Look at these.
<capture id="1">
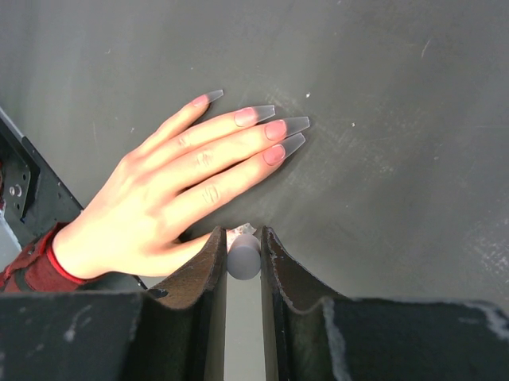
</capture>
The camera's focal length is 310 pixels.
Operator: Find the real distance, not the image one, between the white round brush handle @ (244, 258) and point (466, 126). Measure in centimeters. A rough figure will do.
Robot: approx. 11 centimetres
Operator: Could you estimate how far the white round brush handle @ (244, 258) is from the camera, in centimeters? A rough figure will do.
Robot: approx. 14 centimetres
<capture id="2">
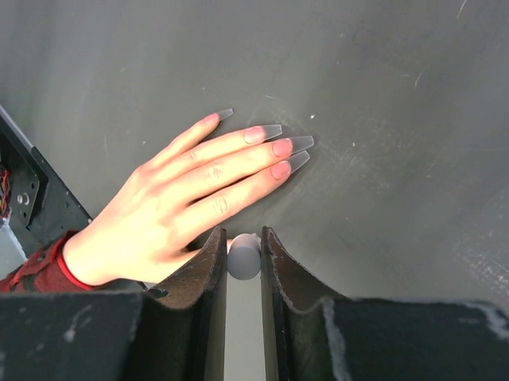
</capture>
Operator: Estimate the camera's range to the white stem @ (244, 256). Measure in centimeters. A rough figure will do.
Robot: approx. 14 centimetres
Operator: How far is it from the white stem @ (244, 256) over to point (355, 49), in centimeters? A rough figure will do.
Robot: approx. 12 centimetres
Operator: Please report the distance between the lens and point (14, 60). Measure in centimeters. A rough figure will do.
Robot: approx. 35 centimetres
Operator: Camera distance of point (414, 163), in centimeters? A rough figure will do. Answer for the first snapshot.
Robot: approx. 14 centimetres
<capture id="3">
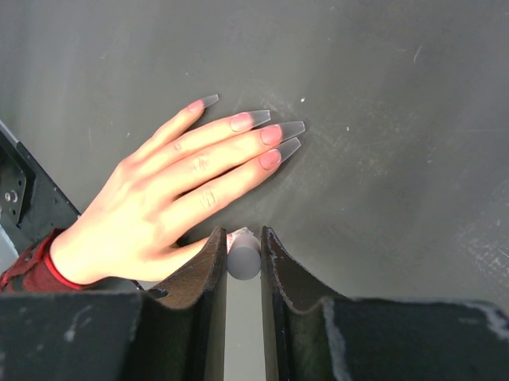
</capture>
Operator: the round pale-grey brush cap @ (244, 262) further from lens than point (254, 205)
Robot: no
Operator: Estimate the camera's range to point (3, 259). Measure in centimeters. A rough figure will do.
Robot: approx. 39 centimetres
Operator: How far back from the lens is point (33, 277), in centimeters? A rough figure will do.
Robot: approx. 24 centimetres
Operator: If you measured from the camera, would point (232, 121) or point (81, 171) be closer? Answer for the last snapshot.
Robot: point (232, 121)
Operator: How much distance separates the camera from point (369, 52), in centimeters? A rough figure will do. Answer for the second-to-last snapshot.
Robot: approx. 16 centimetres
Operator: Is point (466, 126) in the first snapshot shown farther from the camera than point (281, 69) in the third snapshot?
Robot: no
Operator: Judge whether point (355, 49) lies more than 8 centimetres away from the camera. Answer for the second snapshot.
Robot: yes
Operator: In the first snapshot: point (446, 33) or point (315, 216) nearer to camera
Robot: point (446, 33)
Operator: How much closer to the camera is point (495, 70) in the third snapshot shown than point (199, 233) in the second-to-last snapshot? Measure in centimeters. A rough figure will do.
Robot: 8 centimetres
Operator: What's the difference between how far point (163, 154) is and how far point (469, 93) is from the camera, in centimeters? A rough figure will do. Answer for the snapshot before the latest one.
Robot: approx. 8 centimetres
